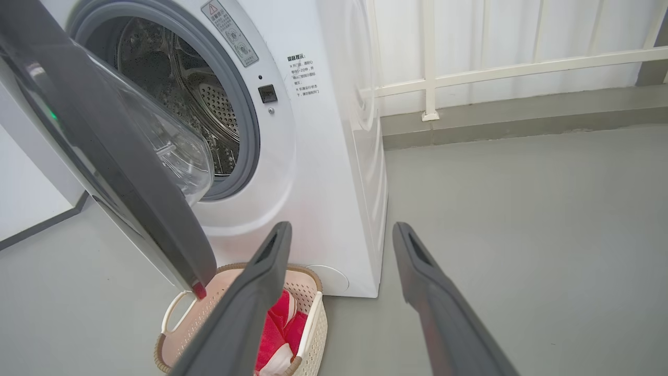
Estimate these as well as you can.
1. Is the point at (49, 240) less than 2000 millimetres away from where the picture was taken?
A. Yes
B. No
A.
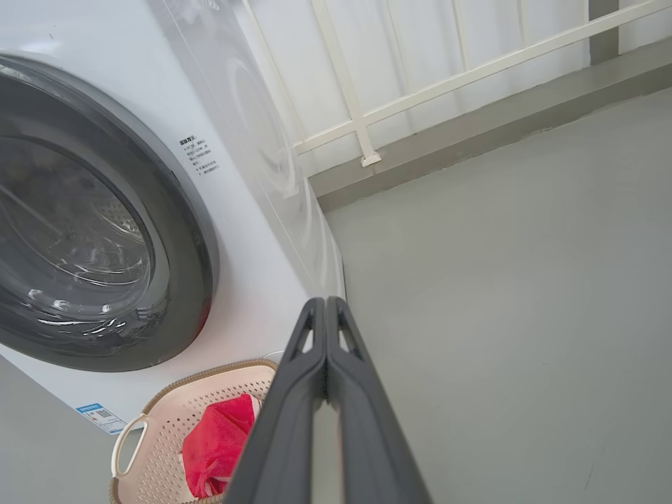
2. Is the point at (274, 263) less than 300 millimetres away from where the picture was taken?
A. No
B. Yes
A.
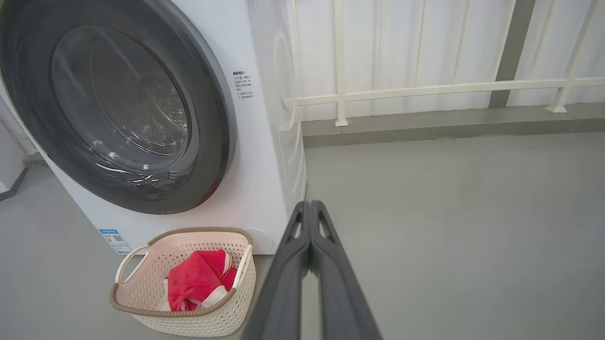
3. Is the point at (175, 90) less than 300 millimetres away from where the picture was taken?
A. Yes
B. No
B.
